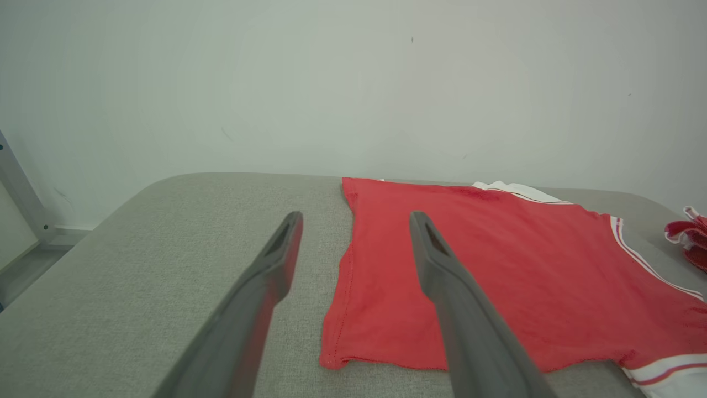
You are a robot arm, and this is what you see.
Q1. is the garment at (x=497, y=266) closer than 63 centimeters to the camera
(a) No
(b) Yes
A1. (b)

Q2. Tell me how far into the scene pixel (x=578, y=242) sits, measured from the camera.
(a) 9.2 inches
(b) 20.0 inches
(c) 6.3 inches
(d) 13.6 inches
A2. (d)

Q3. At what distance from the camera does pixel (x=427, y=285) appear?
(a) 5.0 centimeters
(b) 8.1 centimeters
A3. (b)

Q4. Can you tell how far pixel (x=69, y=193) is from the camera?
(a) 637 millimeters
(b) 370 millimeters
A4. (a)

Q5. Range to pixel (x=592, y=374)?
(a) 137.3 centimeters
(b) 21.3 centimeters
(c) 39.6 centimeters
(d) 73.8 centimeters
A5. (b)

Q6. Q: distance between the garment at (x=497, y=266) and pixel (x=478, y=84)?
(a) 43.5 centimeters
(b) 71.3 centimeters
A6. (a)

